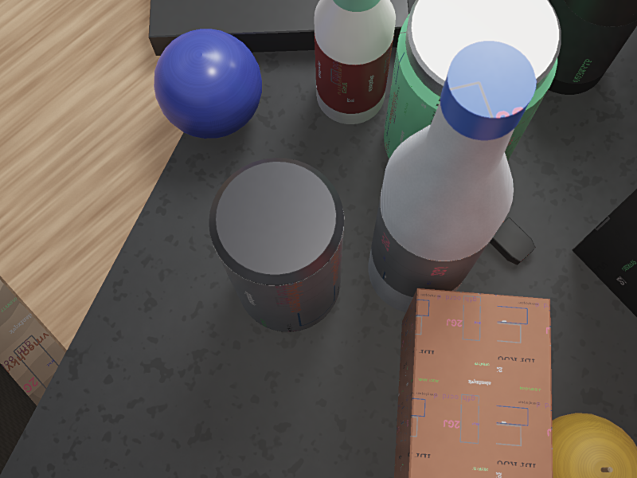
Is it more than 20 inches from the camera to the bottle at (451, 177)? no
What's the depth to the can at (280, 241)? 13.4 inches
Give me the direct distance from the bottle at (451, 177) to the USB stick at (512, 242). 7.3 inches
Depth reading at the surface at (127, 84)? 20.1 inches
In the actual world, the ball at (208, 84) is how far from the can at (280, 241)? 5.6 inches
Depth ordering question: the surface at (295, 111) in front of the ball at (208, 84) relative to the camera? no
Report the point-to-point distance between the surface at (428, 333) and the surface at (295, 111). 8.1 inches
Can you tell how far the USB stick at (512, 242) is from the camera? 18.0 inches
